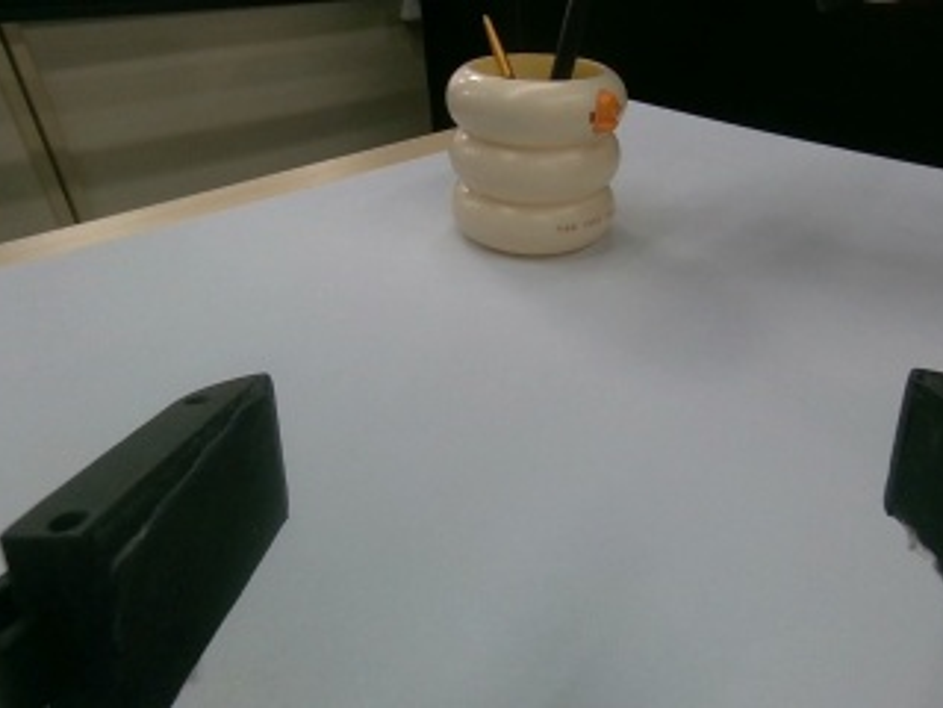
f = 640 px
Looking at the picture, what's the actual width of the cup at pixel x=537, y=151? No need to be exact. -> 0.10 m.
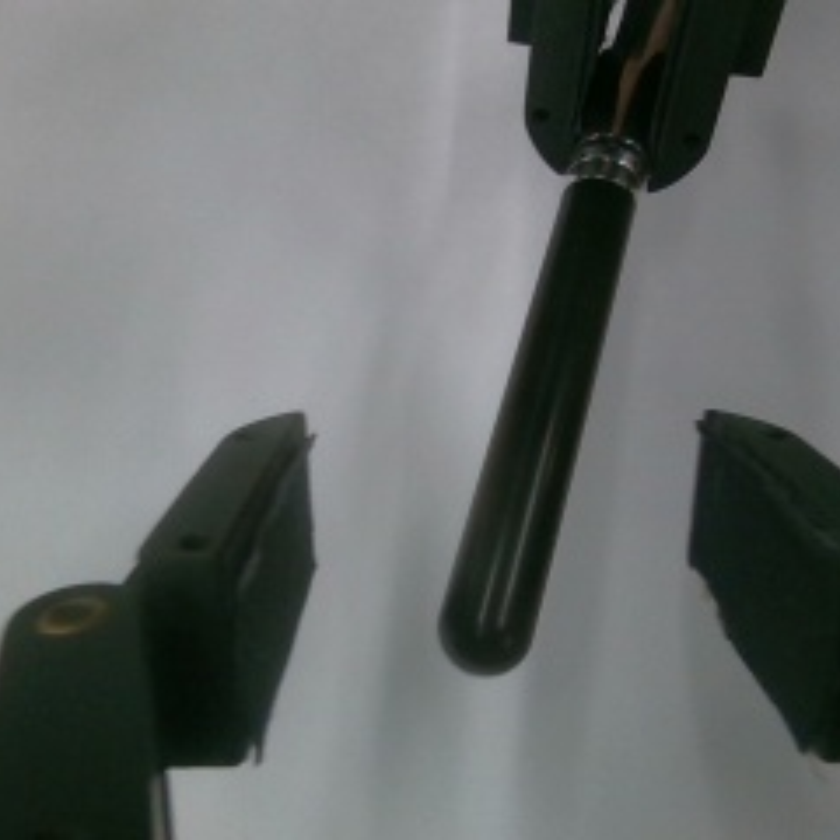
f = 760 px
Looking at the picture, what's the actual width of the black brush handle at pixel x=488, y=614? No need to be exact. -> 0.01 m.
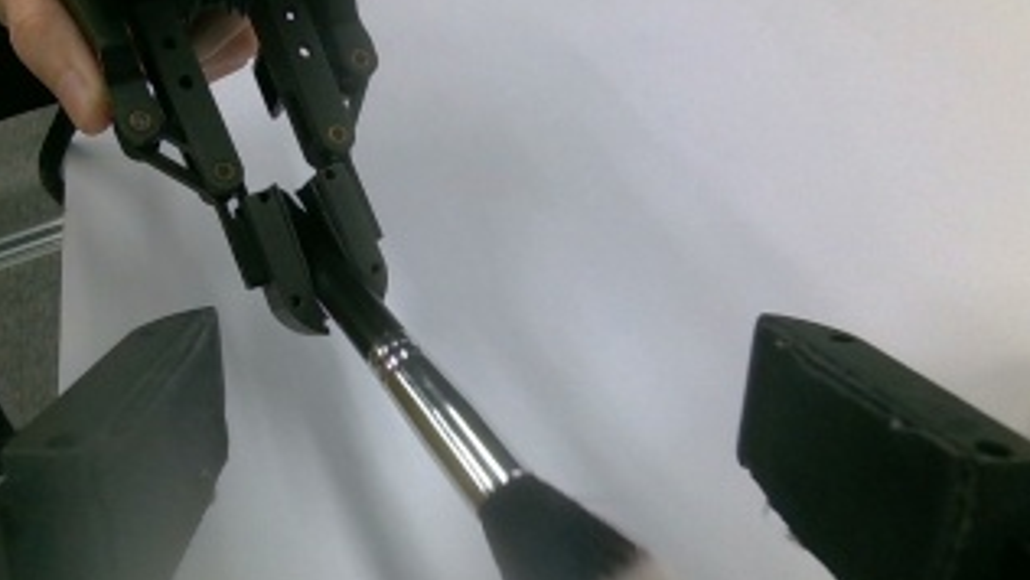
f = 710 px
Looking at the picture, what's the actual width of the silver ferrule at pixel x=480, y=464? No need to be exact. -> 0.01 m.
